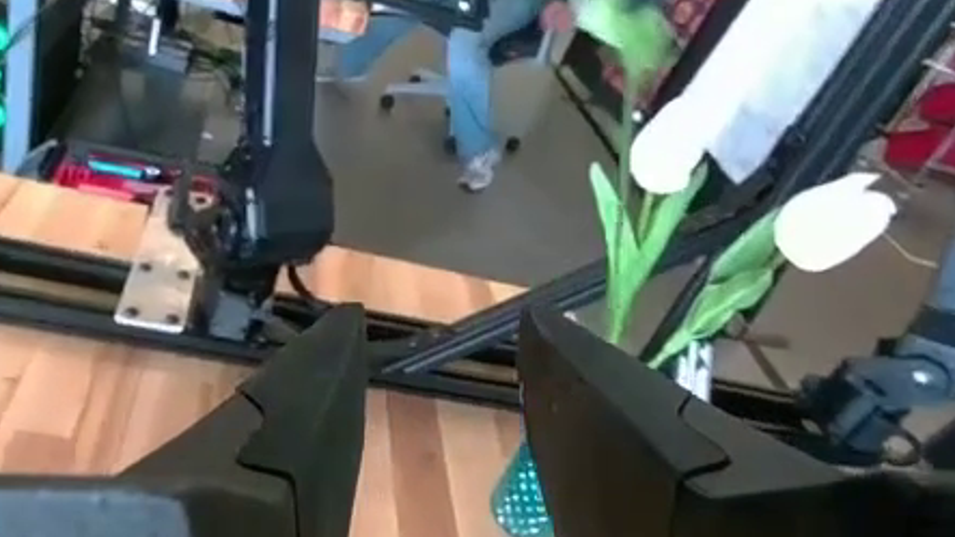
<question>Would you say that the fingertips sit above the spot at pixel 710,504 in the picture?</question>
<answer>Yes</answer>
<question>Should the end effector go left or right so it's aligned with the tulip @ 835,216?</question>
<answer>Right</answer>
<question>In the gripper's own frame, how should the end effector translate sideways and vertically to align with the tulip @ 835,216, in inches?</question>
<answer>Right: 7.4 in, down: 1.9 in</answer>
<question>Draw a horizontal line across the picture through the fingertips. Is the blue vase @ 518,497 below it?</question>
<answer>Yes</answer>
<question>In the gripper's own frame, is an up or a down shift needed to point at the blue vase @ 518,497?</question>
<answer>Down</answer>
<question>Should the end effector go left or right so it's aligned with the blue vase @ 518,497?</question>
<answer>Right</answer>
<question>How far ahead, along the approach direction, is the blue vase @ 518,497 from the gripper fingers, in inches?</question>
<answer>11.8 in</answer>
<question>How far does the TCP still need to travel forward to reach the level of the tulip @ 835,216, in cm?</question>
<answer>19.4 cm</answer>
